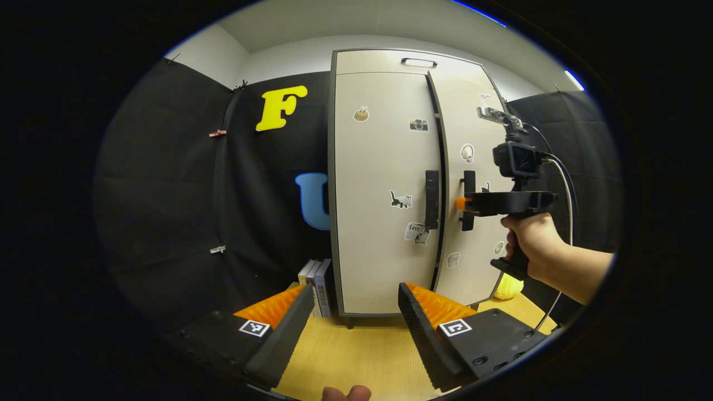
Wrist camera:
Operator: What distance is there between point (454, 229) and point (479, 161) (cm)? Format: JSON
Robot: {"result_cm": 21.5}
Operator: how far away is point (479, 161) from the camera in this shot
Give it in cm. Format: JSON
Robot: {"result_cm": 38.8}
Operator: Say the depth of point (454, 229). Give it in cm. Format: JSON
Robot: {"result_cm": 41.7}
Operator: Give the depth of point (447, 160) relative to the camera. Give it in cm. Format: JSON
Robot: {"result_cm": 39.2}
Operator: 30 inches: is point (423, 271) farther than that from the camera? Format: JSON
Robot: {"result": false}
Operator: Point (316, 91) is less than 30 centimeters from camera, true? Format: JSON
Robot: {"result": false}
